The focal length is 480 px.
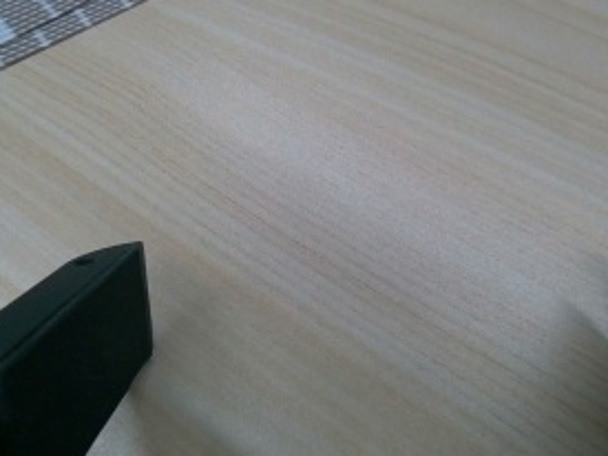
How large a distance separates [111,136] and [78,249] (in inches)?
1.23

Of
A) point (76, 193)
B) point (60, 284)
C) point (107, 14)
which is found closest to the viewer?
point (60, 284)

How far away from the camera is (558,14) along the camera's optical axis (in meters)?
0.136

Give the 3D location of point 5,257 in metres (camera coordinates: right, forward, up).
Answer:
(-0.066, 0.110, -0.007)

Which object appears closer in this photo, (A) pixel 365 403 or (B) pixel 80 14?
(A) pixel 365 403

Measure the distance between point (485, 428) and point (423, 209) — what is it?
4.8 cm

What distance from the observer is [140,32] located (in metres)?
0.140

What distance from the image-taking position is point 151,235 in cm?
11.1

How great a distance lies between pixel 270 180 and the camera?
0.380 ft

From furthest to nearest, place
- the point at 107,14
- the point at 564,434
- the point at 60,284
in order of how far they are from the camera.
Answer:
1. the point at 107,14
2. the point at 564,434
3. the point at 60,284

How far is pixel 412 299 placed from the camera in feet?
0.330

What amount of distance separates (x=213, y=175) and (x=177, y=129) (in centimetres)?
1.7

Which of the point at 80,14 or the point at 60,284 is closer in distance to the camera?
the point at 60,284

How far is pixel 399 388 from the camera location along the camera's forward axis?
93 mm

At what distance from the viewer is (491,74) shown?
0.127m

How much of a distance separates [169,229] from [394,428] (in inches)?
2.54

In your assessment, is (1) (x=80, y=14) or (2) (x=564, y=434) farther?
(1) (x=80, y=14)

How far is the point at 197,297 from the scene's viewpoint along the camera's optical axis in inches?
4.08

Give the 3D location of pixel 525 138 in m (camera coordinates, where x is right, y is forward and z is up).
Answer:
(0.056, 0.118, 0.023)

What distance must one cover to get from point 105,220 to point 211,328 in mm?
37

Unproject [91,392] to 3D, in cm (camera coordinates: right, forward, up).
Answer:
(-2.9, 6.7, -2.2)

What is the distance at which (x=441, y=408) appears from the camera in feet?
0.298

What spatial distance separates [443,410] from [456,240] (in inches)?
1.44
